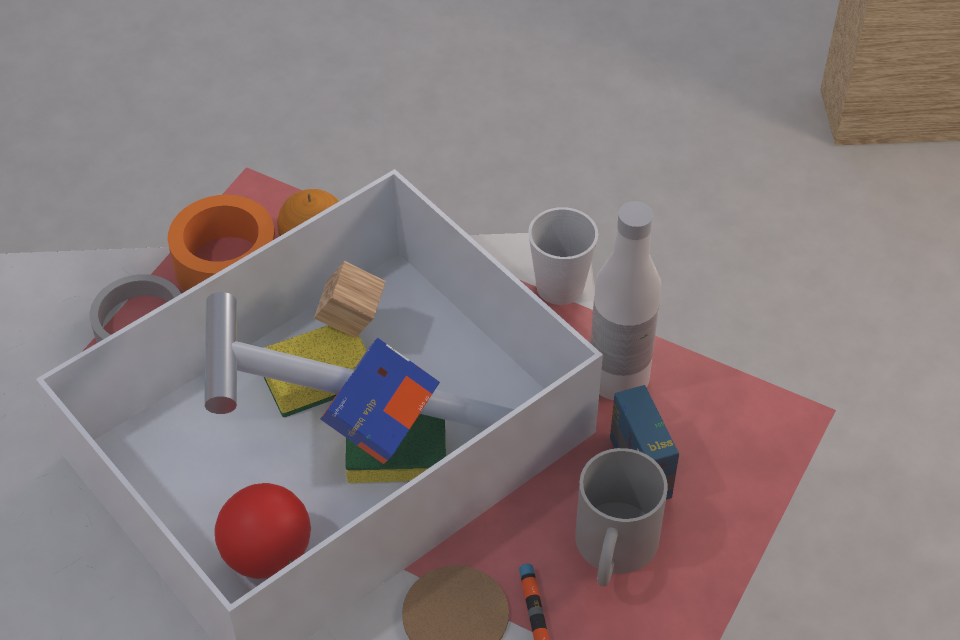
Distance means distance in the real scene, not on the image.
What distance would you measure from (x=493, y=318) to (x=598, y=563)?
0.273 metres

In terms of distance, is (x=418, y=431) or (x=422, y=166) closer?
(x=418, y=431)

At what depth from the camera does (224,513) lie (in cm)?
139.1

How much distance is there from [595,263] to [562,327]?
126.7 centimetres

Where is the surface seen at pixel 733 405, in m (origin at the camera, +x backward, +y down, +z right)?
(-1.552, 0.082, 0.243)

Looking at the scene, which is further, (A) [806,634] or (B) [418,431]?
(A) [806,634]

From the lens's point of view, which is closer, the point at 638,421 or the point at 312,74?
the point at 638,421

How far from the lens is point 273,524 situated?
1376 mm

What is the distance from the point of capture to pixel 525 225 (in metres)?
2.776

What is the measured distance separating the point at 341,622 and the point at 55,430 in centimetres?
32.0

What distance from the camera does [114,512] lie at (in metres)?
1.455

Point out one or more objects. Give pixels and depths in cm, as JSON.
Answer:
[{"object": "block", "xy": [349, 299], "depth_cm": 151.7}, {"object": "bottle", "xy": [627, 304], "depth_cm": 144.7}]

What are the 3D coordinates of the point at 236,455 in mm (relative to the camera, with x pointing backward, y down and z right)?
(-1514, 126, -227)

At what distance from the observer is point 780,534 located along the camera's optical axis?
7.831 feet

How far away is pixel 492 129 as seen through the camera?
2.924m

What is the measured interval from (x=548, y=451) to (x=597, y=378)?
85mm

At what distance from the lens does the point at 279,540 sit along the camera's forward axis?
137.7 centimetres

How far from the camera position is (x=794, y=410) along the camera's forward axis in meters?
1.549
